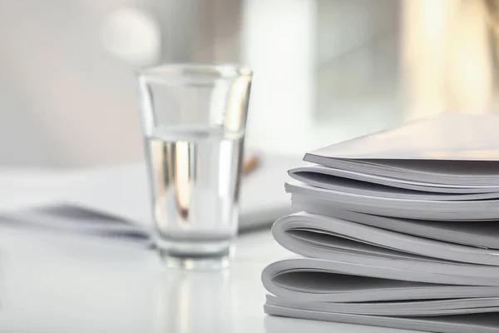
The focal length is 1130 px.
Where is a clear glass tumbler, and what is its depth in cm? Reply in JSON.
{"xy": [195, 157], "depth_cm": 76.4}
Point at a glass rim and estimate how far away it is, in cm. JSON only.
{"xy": [195, 71], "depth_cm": 78.9}
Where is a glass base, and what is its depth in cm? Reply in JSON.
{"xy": [195, 254], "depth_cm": 77.5}
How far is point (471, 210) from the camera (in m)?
0.611
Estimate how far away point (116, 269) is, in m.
0.780
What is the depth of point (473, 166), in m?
0.640
